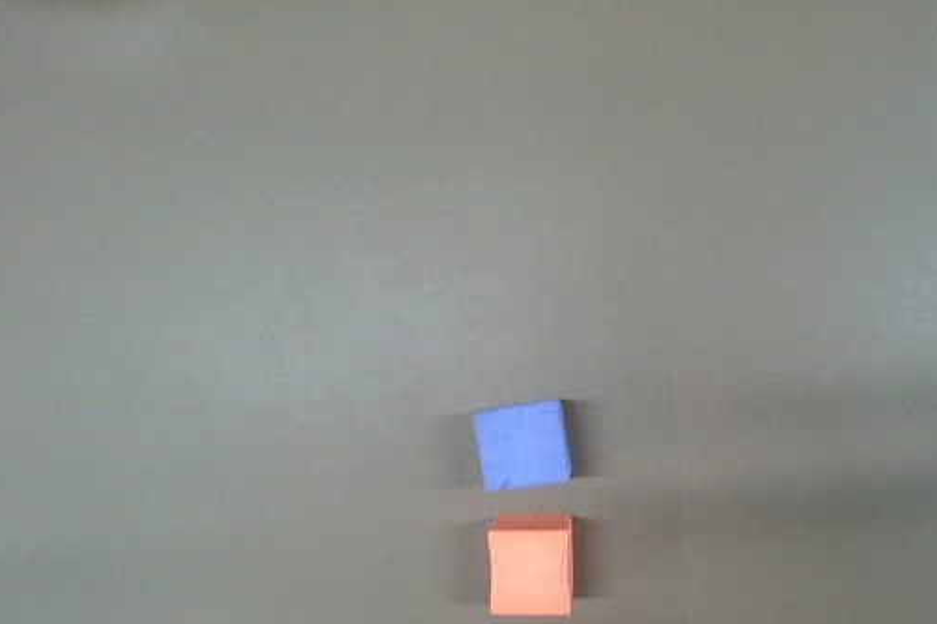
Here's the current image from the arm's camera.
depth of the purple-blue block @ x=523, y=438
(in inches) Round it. 21
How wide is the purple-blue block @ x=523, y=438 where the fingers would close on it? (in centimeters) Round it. 6
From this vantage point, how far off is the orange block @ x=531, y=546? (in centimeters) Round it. 53
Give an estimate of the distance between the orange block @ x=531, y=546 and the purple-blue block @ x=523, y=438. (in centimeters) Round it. 8
